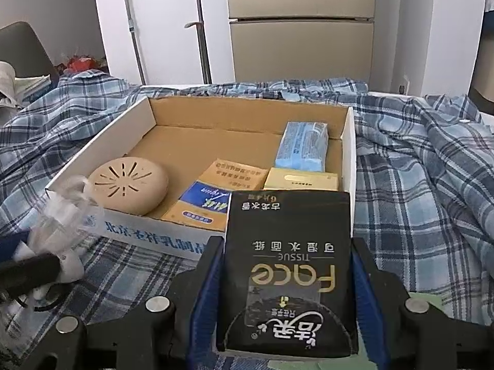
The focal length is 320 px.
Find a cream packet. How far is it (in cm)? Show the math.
Location: (302, 178)
Endpoints: (266, 178), (339, 180)
Size in pixels = √((339 − 266)² + (180 − 178)²) = 73 px
Real size ≈ 5.7 cm
Depth = focal length × real size ÷ size in pixels = 320 × 5.7 ÷ 73 = 25.0 cm
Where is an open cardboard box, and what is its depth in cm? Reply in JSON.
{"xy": [129, 231], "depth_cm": 20.3}
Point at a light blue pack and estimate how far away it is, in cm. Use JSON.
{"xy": [303, 141], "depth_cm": 28.1}
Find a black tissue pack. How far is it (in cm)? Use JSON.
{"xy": [288, 273], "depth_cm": 10.1}
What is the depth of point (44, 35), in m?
2.172
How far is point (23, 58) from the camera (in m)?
0.742
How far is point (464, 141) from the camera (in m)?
0.254
